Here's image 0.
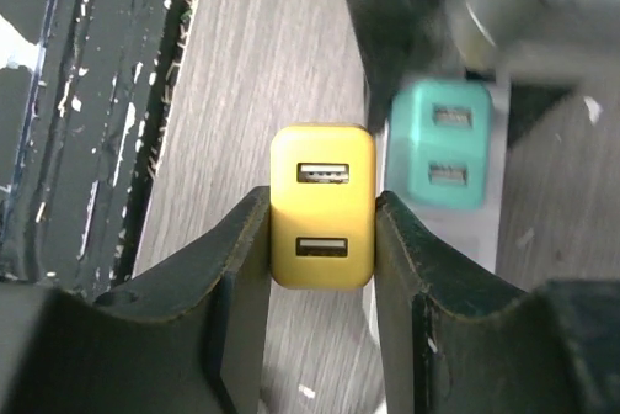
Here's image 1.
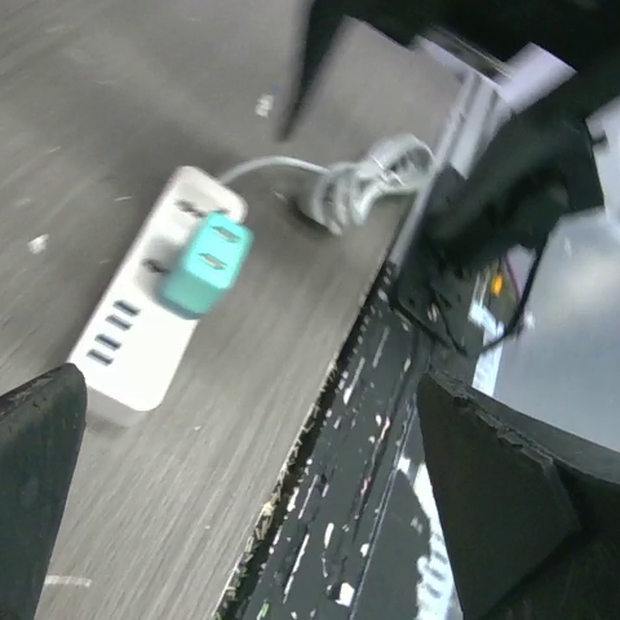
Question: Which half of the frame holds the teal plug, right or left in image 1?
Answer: left

